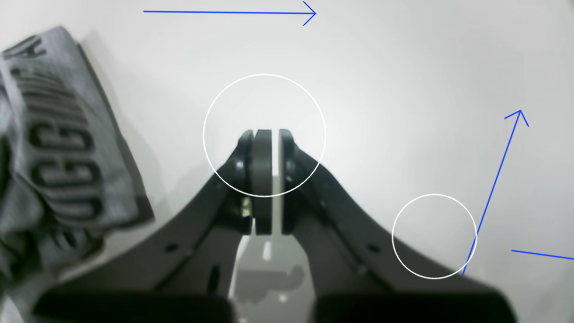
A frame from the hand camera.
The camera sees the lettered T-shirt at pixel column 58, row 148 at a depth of 15.1 cm.
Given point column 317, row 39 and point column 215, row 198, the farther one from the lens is point column 317, row 39.
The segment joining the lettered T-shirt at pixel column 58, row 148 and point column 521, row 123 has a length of 30.8 cm.
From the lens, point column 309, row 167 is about 8.9 cm away.
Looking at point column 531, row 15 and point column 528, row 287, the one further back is point column 531, row 15.
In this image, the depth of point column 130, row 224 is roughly 17.0 cm.
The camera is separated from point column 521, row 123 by 17.2 cm.
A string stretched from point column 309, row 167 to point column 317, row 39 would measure 14.4 cm.
